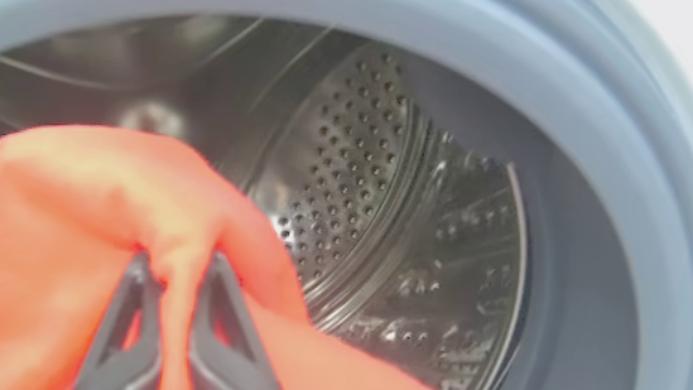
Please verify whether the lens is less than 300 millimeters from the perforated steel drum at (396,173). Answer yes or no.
No
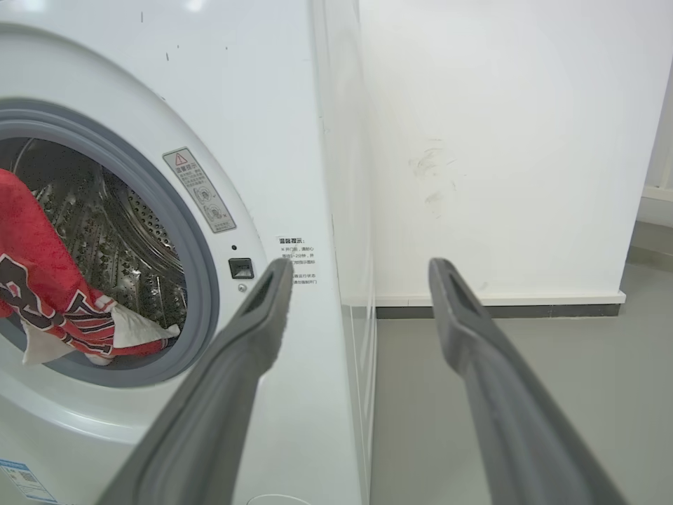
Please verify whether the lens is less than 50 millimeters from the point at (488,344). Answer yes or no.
No
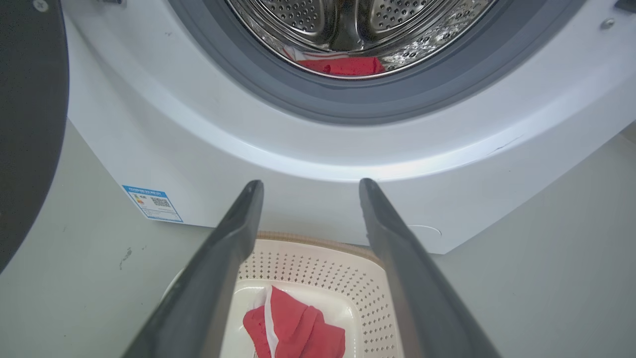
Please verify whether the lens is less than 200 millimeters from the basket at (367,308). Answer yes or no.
No
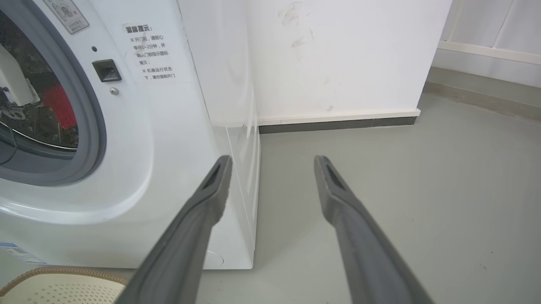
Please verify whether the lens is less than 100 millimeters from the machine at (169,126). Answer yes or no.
No
